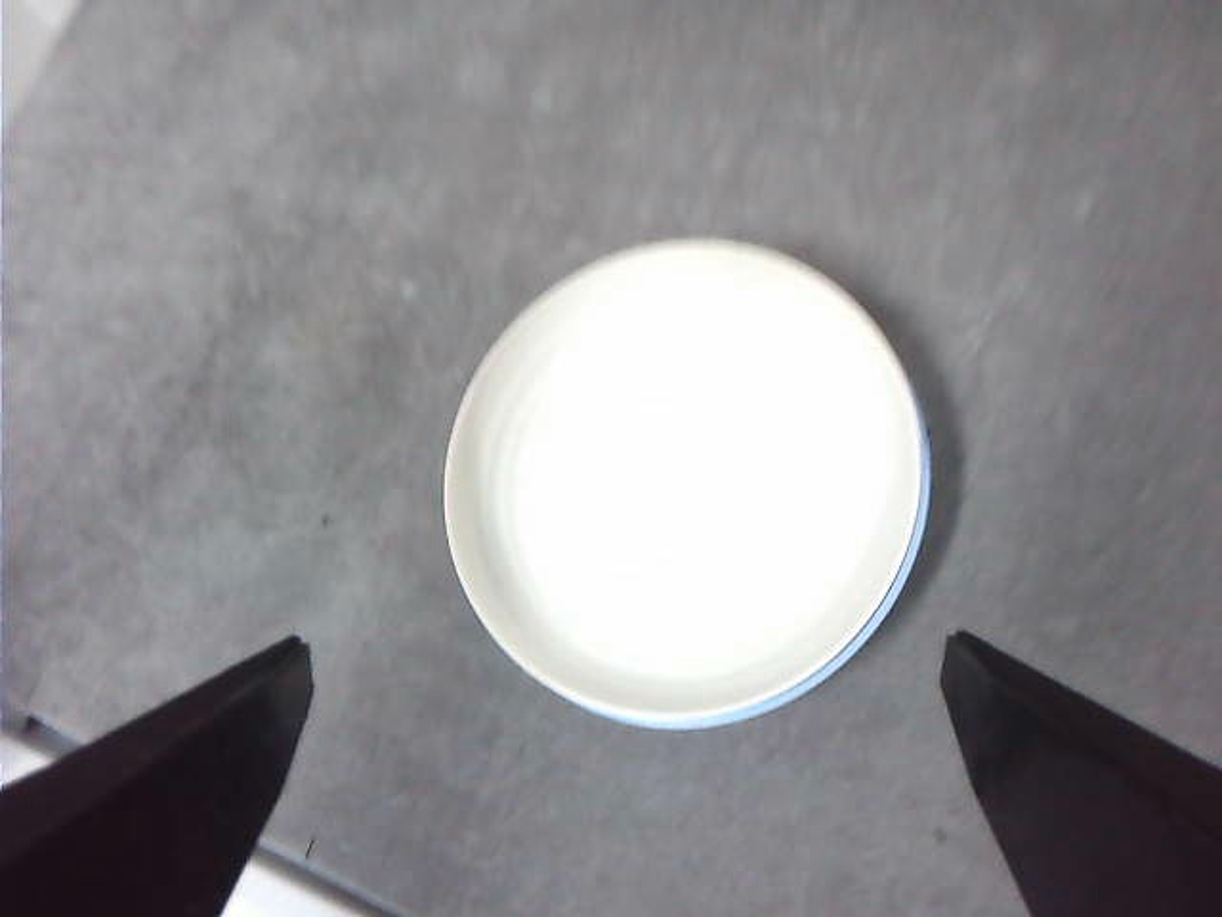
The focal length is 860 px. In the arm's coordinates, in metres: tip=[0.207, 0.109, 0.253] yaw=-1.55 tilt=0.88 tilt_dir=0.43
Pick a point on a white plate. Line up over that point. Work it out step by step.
White plate: at (690, 457)
Going straight down, the gripper lands at: (895, 770)
Offset right in the image ≈ -0.070 m
Offset up in the image ≈ 0.129 m
Image right, in the arm's axes = (cos(yaw), sin(yaw)) = (cos(-1.55), sin(-1.55)) = (0.021, -1.000)
Image up, in the arm's axes = (-sin(yaw), cos(yaw)) = (1.000, 0.021)
Move = offset right * image right + offset up * image up = -0.070 * (0.021, -1.000) + 0.129 * (1.000, 0.021) = (0.128, 0.073) m
New position = tip + move = (0.207, 0.109) + (0.128, 0.073) = (0.335, 0.182) m
Length of the move = sqrt(0.128^2 + 0.073^2) = 0.147 m
Lined up already (within 0.02 m)? 0.147 >= 0.02, so no
